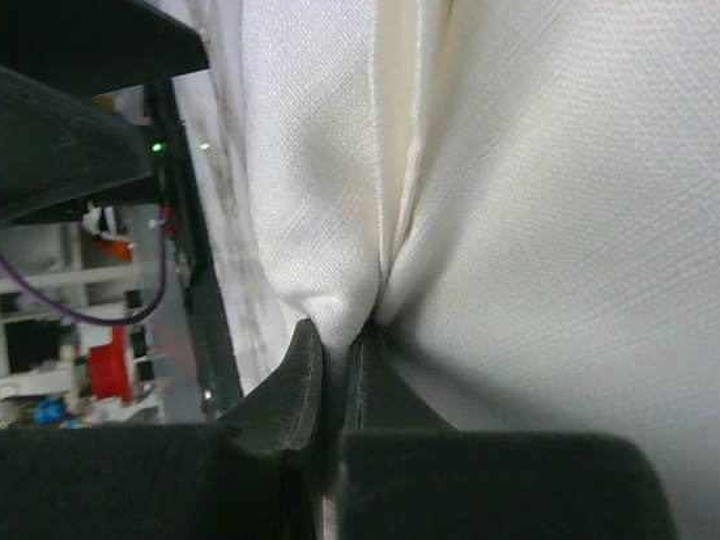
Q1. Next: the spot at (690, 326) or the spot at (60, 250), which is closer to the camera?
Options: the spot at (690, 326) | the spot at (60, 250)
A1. the spot at (690, 326)

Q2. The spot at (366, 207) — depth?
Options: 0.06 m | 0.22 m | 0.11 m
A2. 0.11 m

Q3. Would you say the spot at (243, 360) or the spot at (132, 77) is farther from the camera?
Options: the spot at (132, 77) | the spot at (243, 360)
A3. the spot at (243, 360)

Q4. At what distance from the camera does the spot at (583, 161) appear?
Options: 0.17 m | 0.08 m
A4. 0.08 m

